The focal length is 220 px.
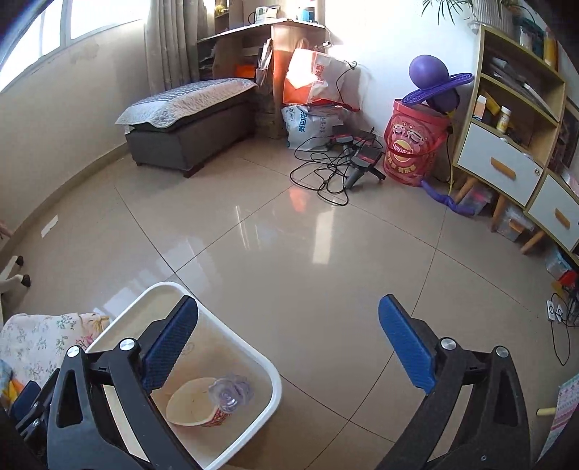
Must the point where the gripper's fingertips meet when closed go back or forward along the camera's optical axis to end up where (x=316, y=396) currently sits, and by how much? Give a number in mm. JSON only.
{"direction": "forward", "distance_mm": 250}

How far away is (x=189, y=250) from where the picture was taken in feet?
2.116

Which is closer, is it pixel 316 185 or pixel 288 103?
pixel 316 185

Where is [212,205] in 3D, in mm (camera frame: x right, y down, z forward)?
(-287, -117, 792)

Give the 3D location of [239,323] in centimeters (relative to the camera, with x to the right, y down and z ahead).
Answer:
(-12.0, 20.8, 49.5)

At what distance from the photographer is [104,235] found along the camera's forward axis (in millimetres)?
693

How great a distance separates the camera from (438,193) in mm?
805

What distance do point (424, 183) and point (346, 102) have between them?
0.580m

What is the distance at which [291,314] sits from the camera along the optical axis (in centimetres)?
51.3

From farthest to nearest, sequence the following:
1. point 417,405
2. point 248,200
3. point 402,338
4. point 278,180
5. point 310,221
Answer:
point 278,180, point 248,200, point 310,221, point 417,405, point 402,338

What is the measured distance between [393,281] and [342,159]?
2.162 ft

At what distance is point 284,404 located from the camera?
1.202 ft

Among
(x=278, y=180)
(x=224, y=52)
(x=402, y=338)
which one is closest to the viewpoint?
(x=402, y=338)

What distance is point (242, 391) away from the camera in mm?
308

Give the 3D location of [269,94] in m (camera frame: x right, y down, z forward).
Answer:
(-0.109, -0.762, 1.021)

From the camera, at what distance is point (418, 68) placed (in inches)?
21.69

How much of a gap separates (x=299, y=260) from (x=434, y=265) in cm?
42.8

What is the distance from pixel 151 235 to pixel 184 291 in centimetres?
56.8

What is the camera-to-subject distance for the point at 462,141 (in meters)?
0.583

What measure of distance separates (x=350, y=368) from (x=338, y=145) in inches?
40.73

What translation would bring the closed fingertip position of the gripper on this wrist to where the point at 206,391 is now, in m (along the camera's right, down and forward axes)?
(-0.147, 0.234, 0.172)

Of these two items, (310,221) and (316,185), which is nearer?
(310,221)

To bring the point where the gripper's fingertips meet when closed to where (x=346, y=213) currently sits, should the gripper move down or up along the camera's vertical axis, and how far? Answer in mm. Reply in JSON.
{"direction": "up", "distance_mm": 115}

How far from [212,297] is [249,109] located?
41.21 inches

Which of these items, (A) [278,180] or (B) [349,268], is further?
(A) [278,180]

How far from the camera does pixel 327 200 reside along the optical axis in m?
0.805

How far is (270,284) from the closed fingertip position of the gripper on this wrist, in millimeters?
451
